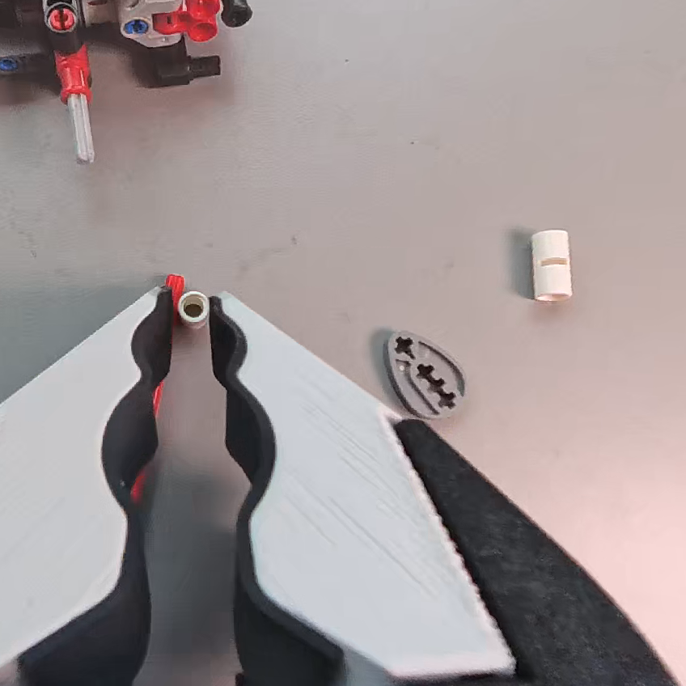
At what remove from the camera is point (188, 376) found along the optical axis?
0.152 meters

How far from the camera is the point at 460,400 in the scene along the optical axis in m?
0.165

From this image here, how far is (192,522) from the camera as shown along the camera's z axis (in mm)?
146

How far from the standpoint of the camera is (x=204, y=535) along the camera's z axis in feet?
0.479

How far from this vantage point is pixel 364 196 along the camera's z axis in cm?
17.2

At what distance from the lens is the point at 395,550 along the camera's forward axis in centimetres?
7.9

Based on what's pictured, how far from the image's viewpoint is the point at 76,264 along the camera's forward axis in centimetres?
15.0
